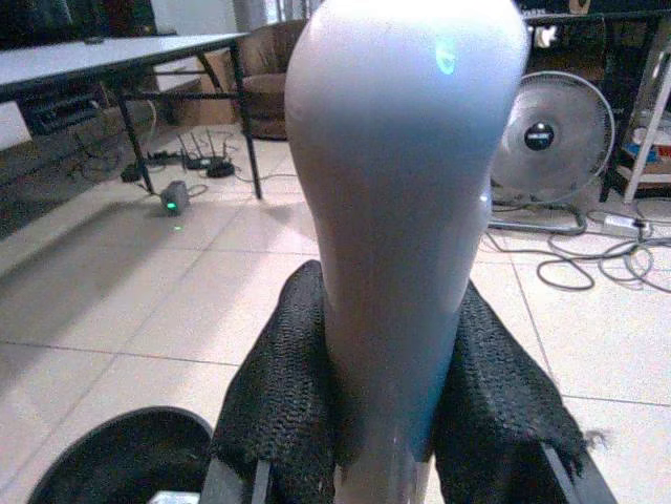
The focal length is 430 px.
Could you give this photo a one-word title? Gripped
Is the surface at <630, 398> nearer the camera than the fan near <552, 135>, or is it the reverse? The surface at <630, 398>.
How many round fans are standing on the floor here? Just one
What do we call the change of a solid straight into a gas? Sublimation
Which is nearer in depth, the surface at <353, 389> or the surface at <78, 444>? The surface at <353, 389>.
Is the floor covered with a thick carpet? No, the floor is covered in pale tiles.
